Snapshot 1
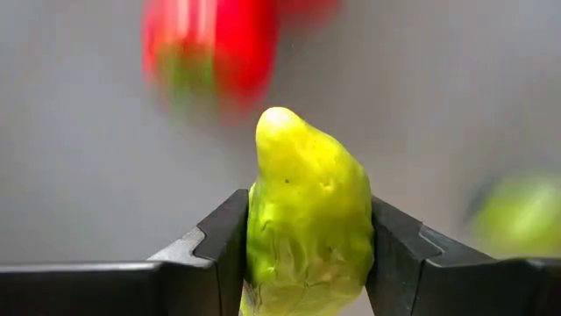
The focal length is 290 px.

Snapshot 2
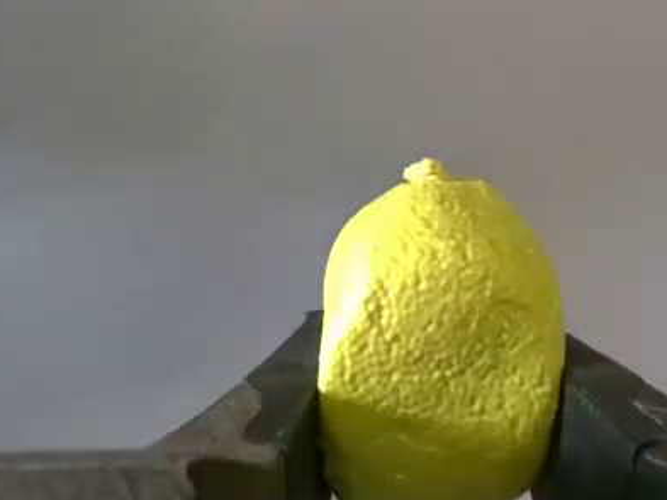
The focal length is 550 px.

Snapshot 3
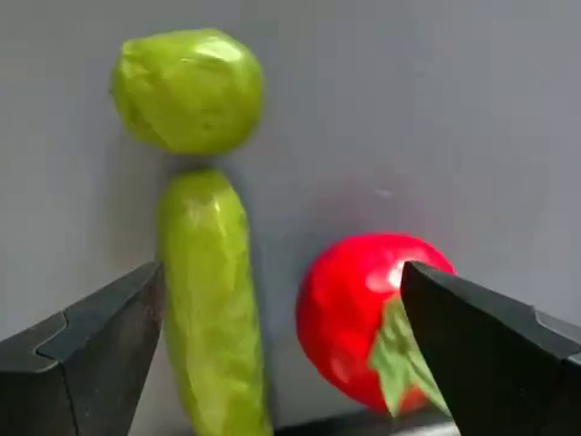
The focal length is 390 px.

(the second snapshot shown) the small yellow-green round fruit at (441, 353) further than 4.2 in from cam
no
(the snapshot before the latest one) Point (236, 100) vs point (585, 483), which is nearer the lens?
point (585, 483)
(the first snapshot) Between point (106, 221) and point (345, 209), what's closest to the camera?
point (345, 209)
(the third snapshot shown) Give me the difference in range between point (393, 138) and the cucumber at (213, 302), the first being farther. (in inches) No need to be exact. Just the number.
1
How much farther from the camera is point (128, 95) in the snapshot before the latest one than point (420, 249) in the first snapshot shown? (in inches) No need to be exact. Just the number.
4
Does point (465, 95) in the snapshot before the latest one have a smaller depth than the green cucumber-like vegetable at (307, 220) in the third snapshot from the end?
no
